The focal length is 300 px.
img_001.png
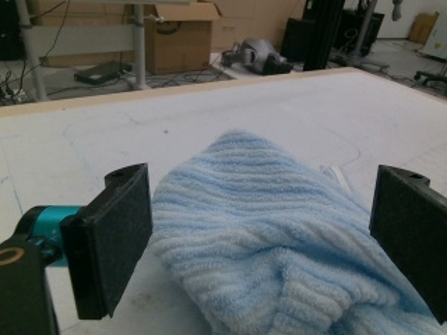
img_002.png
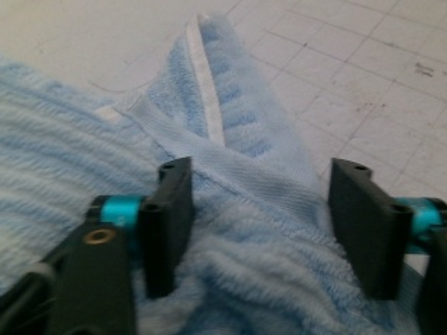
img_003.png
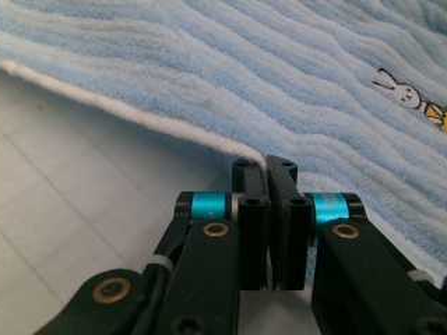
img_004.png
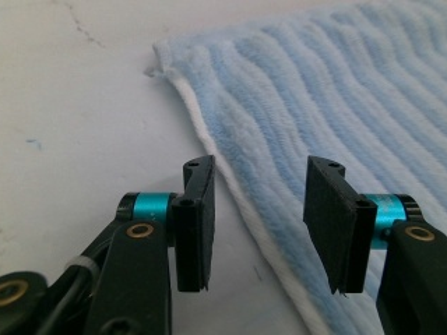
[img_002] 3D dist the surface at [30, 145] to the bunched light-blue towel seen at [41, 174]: 2 cm.
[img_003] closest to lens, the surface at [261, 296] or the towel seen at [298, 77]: The surface at [261, 296].
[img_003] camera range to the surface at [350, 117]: 14 cm.
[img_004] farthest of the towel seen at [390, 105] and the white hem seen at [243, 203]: The towel.
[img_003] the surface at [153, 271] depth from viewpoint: 6 cm.
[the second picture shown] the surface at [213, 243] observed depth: 9 cm.
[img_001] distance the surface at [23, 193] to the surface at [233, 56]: 266 cm.
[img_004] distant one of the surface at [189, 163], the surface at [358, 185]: The surface at [358, 185].
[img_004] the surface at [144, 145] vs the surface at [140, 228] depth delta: 5 cm.
